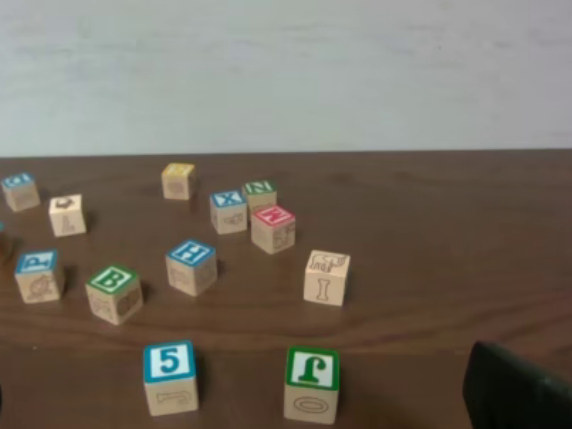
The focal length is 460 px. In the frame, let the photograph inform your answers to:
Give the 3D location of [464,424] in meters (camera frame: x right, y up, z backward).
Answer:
(0.102, -0.122, -0.280)

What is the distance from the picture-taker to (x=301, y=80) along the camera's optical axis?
0.584m

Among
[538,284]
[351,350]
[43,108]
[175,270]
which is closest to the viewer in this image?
[351,350]

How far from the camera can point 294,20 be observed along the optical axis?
549mm

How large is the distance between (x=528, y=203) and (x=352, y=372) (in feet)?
1.031

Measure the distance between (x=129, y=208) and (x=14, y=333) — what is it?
19.4cm

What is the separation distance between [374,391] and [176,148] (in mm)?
427

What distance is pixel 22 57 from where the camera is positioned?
0.538 meters

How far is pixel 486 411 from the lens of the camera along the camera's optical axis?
0.305 ft

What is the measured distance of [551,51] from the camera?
593 millimetres

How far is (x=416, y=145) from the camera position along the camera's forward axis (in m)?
0.637

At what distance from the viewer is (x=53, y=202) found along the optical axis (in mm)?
428

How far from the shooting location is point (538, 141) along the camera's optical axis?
0.648 metres

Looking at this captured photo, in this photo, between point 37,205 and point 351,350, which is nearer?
point 351,350

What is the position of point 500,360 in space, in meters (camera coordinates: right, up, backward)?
(0.038, -0.026, -0.088)

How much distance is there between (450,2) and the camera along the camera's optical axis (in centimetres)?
55.5

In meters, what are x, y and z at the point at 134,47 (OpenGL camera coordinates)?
(-0.186, 0.204, -0.546)

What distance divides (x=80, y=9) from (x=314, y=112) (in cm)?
31.1

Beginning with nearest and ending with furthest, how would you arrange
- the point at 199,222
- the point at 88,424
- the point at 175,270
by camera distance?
1. the point at 88,424
2. the point at 175,270
3. the point at 199,222

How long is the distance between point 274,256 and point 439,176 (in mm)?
252

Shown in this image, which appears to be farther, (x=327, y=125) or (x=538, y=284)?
(x=327, y=125)

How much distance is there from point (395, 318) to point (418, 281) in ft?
0.174

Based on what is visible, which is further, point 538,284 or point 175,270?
point 538,284
